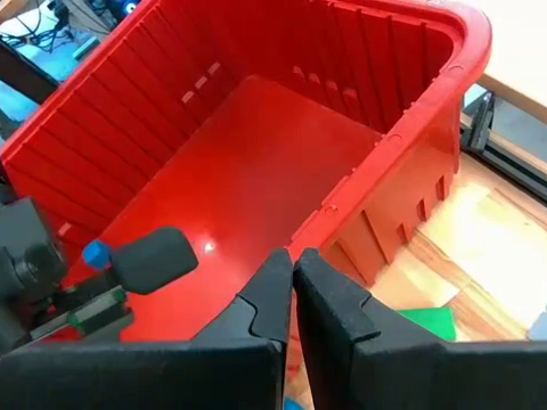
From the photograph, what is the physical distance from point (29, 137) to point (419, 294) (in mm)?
440

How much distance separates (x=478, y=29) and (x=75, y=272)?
49.5cm

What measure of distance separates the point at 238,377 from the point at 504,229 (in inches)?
16.86

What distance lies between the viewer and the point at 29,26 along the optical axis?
6.698 ft

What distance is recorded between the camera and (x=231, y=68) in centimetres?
51.2

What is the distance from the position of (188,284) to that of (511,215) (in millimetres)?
355

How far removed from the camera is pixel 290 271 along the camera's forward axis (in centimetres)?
8.8

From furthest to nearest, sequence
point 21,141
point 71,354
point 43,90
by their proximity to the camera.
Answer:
1. point 43,90
2. point 21,141
3. point 71,354

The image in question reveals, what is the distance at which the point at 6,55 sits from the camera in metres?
0.44

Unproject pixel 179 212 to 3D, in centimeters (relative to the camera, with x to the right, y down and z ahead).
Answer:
(-12.1, 0.9, 47.3)

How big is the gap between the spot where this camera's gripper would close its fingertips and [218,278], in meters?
0.31

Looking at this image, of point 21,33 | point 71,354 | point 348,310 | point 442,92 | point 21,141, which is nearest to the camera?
point 71,354

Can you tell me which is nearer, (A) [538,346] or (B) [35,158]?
(A) [538,346]

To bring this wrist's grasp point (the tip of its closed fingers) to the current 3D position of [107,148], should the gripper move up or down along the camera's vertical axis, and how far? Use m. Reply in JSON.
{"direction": "up", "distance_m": 0.086}

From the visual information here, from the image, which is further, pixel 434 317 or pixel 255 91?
pixel 255 91

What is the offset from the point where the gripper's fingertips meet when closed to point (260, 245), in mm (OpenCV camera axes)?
(-22, 26, 297)

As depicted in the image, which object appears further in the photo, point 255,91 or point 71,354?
point 255,91

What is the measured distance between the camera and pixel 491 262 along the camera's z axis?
379mm

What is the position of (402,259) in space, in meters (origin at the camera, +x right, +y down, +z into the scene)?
(0.143, 0.060, 0.415)

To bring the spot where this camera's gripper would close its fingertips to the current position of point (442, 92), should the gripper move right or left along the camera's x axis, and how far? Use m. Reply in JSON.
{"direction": "right", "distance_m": 0.085}

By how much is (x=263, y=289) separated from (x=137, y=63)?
1.381ft

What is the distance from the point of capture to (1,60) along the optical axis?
437 mm

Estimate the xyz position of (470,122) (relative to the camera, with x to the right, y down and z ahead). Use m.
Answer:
(0.232, -0.098, 0.441)

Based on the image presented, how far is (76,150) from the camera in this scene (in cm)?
42.0

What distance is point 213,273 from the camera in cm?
41.3

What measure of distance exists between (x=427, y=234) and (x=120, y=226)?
1.266 ft

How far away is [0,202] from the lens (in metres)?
0.17
